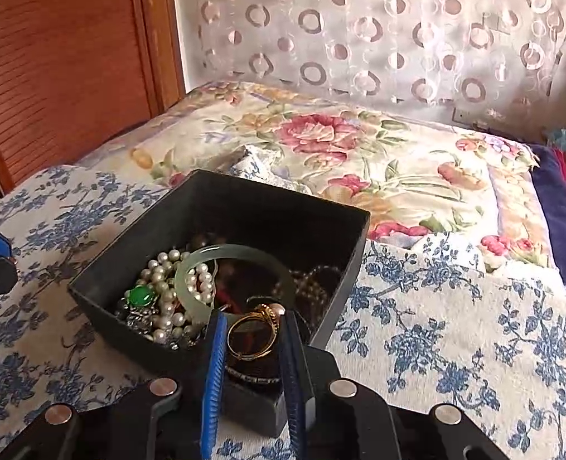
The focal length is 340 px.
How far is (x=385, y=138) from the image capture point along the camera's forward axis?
1.052 metres

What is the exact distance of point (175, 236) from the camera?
0.231 metres

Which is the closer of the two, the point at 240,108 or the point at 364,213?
the point at 364,213

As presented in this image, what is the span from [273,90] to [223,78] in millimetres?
972

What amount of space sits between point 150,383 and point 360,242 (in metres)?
0.136

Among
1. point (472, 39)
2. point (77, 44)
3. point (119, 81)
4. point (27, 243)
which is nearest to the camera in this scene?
point (27, 243)

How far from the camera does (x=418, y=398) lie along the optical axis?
0.544 feet

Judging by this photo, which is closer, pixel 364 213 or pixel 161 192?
pixel 364 213

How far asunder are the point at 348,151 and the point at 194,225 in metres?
0.811

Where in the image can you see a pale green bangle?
(198, 260)

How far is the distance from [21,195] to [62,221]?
0.120 m

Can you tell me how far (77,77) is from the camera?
34.02 inches

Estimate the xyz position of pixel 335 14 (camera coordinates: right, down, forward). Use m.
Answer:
(0.317, -1.188, 1.622)

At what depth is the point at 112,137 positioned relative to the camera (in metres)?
1.069

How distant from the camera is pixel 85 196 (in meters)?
0.324

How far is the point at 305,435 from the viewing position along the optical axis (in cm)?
7.0

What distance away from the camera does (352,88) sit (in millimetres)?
1871

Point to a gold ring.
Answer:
[254,335]

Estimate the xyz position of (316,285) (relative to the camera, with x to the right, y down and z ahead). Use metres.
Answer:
(0.021, 0.035, 0.214)

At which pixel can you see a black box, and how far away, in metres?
(313, 218), 0.214 metres
